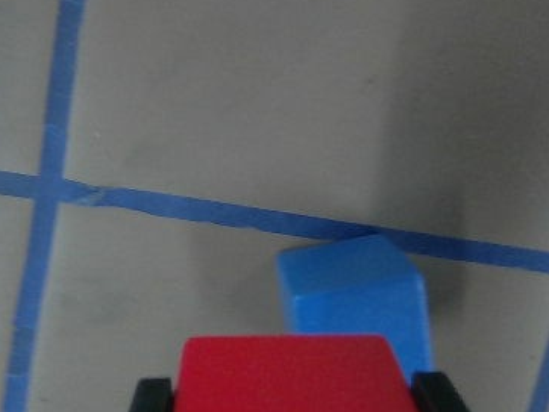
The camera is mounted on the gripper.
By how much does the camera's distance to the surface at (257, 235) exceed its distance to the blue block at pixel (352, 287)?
41 mm
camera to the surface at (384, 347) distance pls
166 mm
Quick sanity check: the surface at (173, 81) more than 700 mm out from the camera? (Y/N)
N
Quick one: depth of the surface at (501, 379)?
335 mm
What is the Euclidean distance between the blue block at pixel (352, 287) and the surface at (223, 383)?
118 mm
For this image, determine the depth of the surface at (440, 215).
310 mm
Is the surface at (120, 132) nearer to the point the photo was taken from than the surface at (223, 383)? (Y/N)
N
